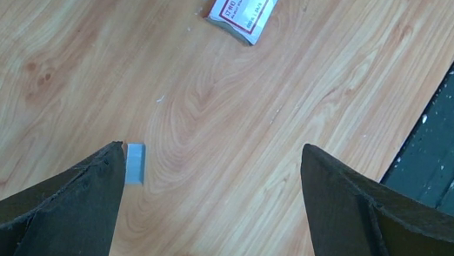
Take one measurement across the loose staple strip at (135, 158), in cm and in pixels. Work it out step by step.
Real span ≈ 2.9 cm
Opposite edges: (134, 184), (136, 143)
Apparent span = √((136 − 134)² + (184 − 143)²) = 41 px
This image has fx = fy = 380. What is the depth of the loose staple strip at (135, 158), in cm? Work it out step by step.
Depth = focal length × real span / apparent span = 380 × 2.9 / 41 = 26.9 cm
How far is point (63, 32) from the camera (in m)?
0.241
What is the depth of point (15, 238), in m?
0.067
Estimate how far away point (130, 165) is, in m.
0.262
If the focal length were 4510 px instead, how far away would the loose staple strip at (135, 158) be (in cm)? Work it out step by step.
Depth = focal length × real span / apparent span = 4510 × 2.9 / 41 = 319.0 cm
